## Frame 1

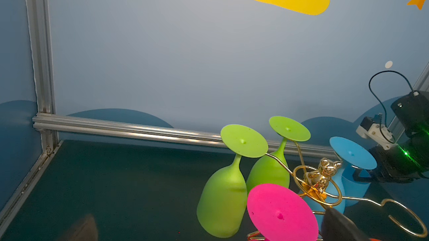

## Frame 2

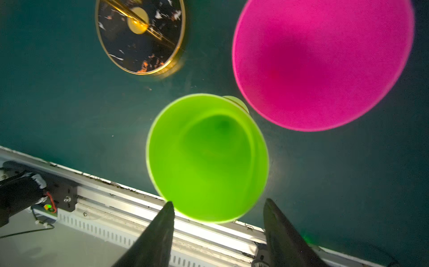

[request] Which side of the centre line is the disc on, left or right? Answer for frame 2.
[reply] left
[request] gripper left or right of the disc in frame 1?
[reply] left
